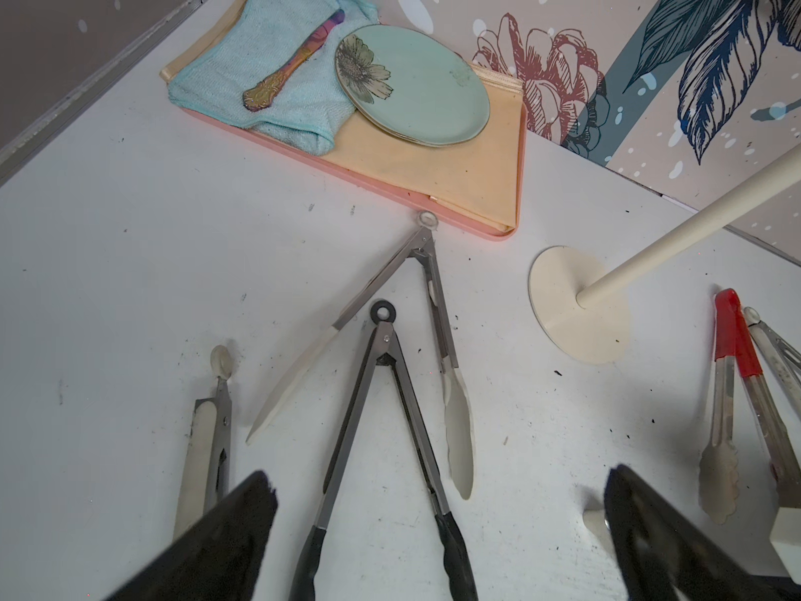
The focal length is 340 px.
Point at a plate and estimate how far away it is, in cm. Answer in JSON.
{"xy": [407, 82], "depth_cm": 43.6}
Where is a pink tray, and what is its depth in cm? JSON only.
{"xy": [414, 199], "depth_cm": 36.4}
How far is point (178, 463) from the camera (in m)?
0.22
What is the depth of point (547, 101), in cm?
51.6
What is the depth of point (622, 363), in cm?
38.3
